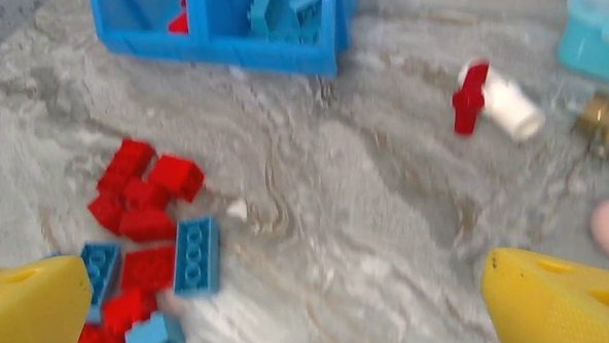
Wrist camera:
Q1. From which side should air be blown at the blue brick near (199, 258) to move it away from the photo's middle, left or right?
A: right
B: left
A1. A: right

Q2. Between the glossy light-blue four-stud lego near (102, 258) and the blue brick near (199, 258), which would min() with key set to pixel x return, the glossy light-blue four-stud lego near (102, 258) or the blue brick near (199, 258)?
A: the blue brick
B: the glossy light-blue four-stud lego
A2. B: the glossy light-blue four-stud lego

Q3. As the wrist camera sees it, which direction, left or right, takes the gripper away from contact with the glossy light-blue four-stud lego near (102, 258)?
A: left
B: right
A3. B: right

